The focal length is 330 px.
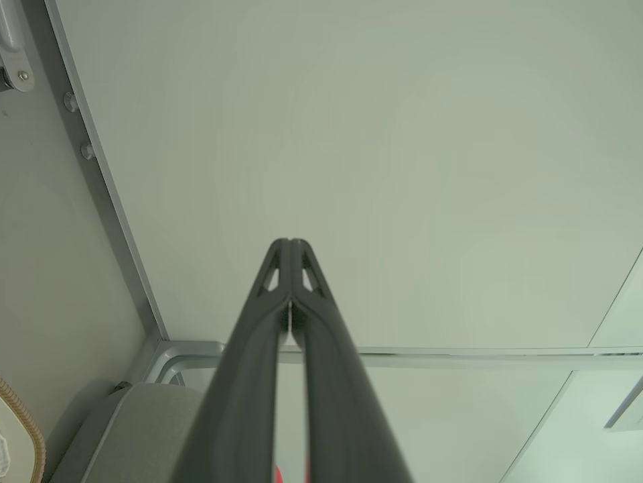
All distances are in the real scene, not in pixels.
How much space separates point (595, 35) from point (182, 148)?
2.103ft

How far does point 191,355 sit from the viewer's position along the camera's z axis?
2.929 feet

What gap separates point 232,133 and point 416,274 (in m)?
0.486

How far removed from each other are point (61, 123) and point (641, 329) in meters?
1.282

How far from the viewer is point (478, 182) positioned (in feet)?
1.989

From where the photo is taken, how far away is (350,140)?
0.566m

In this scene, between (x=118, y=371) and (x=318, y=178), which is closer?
(x=318, y=178)

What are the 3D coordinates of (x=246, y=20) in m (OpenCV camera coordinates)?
(-0.107, -0.320, 0.449)

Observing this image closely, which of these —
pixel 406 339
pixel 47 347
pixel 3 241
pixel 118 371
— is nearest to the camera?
pixel 3 241

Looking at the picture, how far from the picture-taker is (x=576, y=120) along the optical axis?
0.532 metres

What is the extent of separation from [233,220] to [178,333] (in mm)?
428

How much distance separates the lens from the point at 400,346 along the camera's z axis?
87.3 centimetres

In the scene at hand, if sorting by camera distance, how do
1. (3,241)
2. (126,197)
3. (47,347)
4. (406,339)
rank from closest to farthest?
(3,241)
(47,347)
(126,197)
(406,339)

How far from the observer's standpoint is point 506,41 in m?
0.470

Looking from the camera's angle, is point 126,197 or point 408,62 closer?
point 408,62

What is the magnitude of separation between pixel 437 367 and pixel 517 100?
2.049 ft

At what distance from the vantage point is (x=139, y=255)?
709mm

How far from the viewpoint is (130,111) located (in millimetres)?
517

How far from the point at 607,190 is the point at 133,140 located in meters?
0.834

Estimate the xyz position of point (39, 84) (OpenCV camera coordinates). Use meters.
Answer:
(-0.473, -0.266, 0.477)

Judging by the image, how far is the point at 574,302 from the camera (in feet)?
2.518

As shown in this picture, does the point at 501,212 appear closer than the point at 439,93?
No

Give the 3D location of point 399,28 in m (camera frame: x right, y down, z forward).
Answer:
(0.111, -0.302, 0.466)
